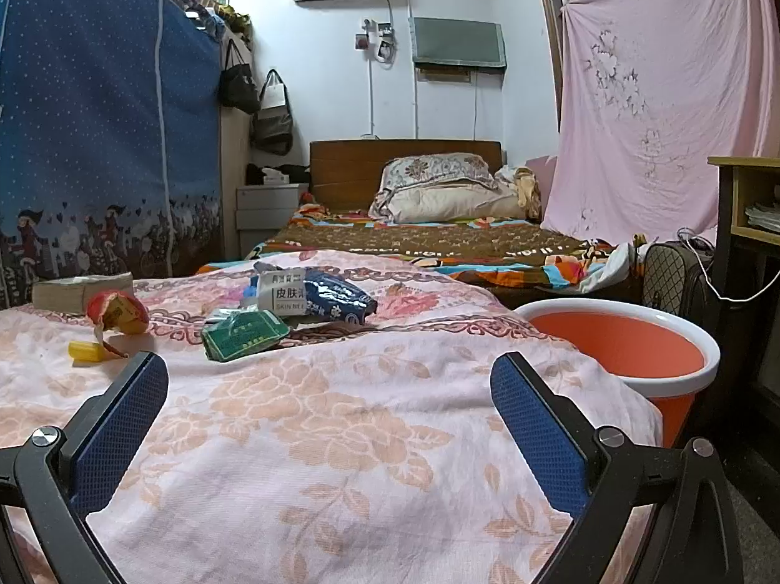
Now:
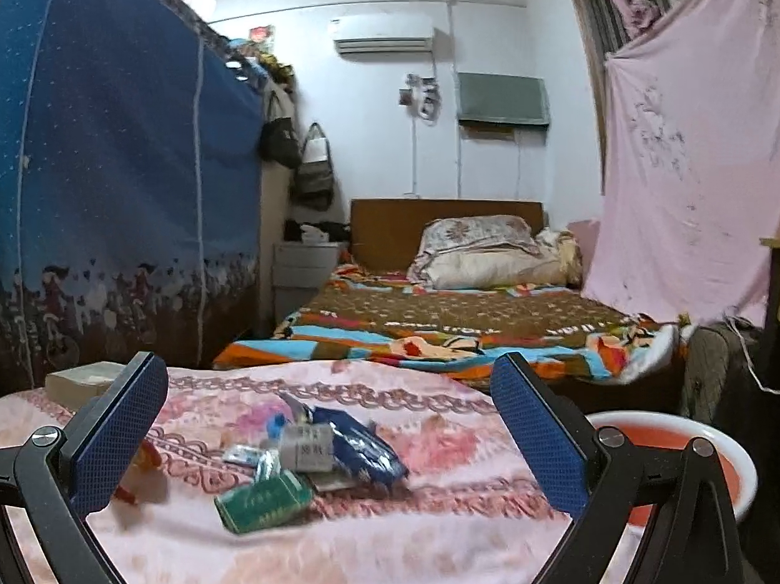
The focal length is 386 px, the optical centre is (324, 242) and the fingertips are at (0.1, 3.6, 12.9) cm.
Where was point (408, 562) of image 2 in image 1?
[384, 368]
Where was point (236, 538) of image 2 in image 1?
[222, 364]
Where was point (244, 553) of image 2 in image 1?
[230, 374]
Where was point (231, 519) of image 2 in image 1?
[216, 347]
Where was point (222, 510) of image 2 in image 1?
[207, 341]
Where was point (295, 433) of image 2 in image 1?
[270, 280]
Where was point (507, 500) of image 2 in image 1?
[469, 324]
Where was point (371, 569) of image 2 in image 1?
[350, 374]
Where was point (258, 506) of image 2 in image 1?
[241, 334]
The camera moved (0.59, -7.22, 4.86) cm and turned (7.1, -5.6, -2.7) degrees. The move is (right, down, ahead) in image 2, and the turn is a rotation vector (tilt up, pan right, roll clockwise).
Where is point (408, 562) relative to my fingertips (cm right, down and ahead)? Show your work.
Same point in image 1: (384, 368)
Lens distortion: too large to triangulate
Estimated depth ≈ 15.0 cm
Right of the camera ≈ 4.5 cm
Down from the camera ≈ 17.3 cm
From the fingertips = (right, down, depth) - fingertips = (4.5, 17.3, 15.0) - (0.1, 3.6, 12.9) = (4.4, 13.7, 2.1) cm
Between the fingers? no
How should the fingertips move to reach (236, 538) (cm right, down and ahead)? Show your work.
Same point in image 1: (222, 364)
Lens distortion: too large to triangulate
Estimated depth ≈ 17.5 cm
Right of the camera ≈ -5.2 cm
Down from the camera ≈ 17.6 cm
From the fingertips = (right, down, depth) - fingertips = (-5.2, 17.6, 17.5) - (0.1, 3.6, 12.9) = (-5.3, 14.0, 4.6) cm
Between the fingers? no
